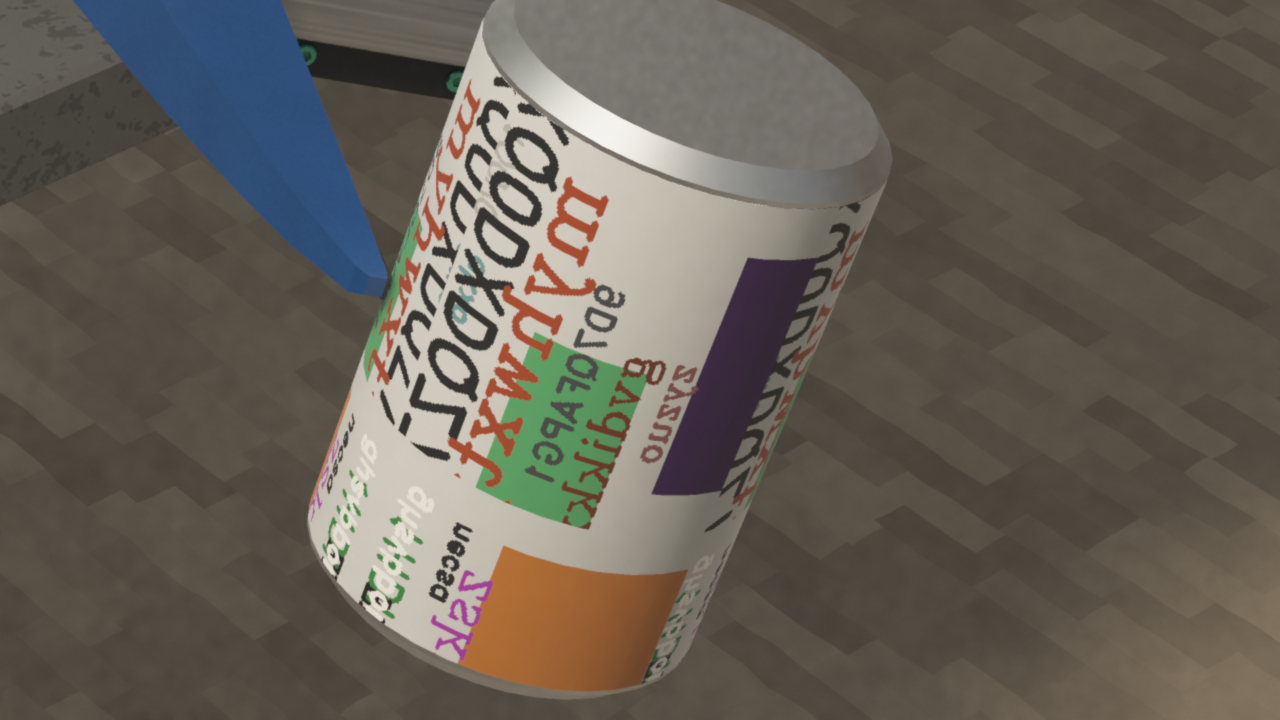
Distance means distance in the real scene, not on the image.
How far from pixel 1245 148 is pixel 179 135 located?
2.228 ft

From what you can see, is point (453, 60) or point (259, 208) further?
point (453, 60)

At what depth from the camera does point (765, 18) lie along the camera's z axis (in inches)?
99.56

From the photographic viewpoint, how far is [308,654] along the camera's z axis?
2.02 metres

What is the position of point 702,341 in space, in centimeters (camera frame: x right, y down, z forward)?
(1.0, -0.3, 62.8)

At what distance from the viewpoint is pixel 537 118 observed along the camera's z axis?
2.029 feet

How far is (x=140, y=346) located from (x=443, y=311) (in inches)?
63.58

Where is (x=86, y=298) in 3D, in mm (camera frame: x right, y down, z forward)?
(-332, -37, 2272)

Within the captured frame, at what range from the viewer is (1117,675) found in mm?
2005

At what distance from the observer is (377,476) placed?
656 millimetres

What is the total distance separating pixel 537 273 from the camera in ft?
2.05

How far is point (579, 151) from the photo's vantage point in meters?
0.61

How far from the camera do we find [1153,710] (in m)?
1.98

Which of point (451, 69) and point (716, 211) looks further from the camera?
point (451, 69)

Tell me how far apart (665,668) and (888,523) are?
1.44 m

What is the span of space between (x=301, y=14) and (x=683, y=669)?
1.27 meters

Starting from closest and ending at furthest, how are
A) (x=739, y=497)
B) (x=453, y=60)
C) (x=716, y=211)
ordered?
(x=716, y=211) < (x=739, y=497) < (x=453, y=60)
